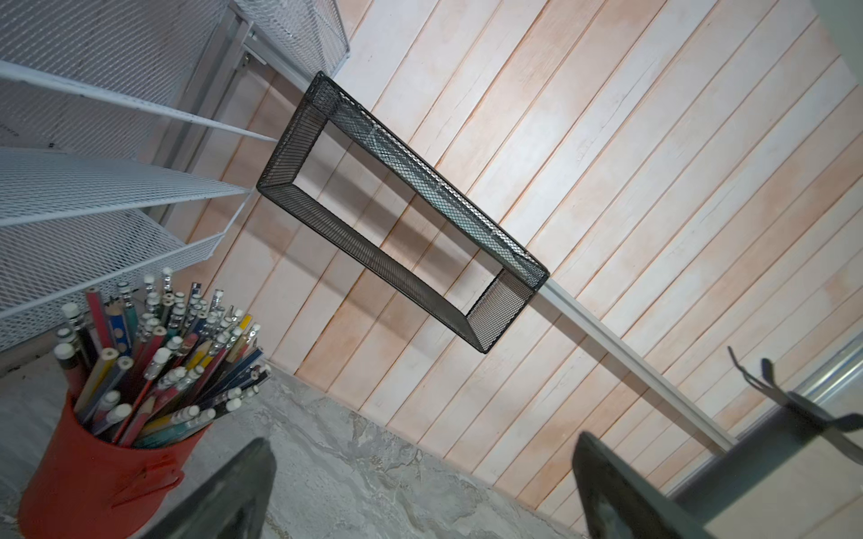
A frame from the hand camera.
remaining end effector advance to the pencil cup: 2.3in.
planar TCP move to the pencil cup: Left: 8.7in, then down: 4.9in.
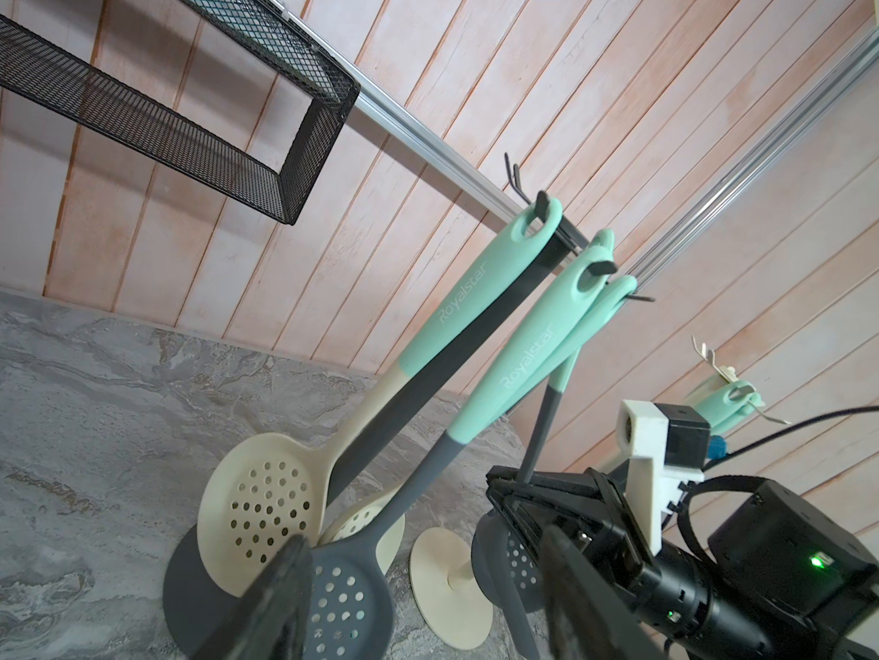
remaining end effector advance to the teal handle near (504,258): 4.0in.
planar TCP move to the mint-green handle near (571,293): Right: 2.4in, then up: 1.2in.
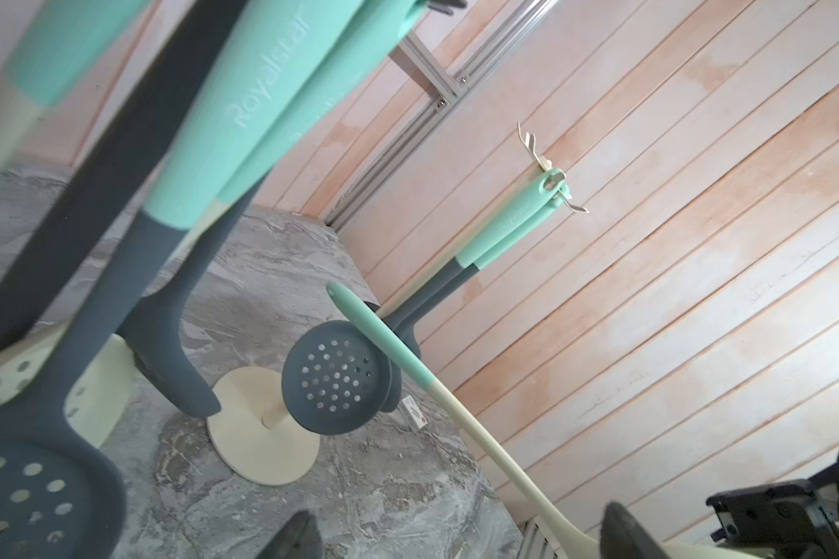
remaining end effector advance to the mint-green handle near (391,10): 3.4in.
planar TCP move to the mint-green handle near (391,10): Left: 0.8in, then up: 4.0in.
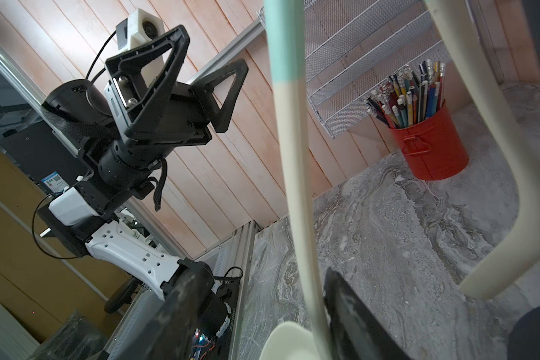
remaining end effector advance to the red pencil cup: 11.4in.
